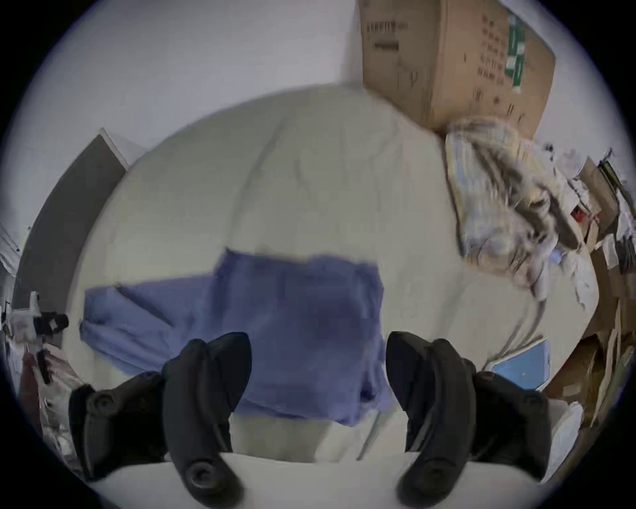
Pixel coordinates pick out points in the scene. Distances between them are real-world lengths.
pixel x=192, y=215 to pixel x=383, y=117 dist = 0.51 m
camera range gap pixel x=204, y=170 over pixel x=164, y=331 = 0.17 m
lens-to-pixel x=192, y=215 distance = 0.29 m
